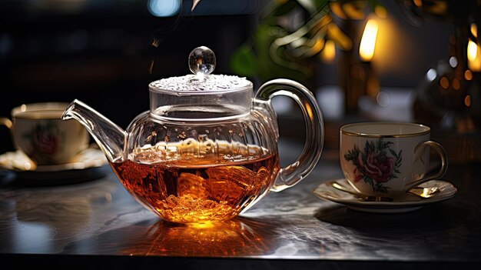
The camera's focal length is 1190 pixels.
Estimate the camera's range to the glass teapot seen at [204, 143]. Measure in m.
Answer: 1.056 metres
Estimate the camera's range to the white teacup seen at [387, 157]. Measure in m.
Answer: 1.075 metres
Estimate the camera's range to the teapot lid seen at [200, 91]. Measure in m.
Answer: 1.055 metres
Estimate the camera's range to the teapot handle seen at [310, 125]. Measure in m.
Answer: 1.093 metres
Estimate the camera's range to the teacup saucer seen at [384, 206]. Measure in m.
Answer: 1.071 metres
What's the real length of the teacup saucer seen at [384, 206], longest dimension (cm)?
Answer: 12.8 centimetres
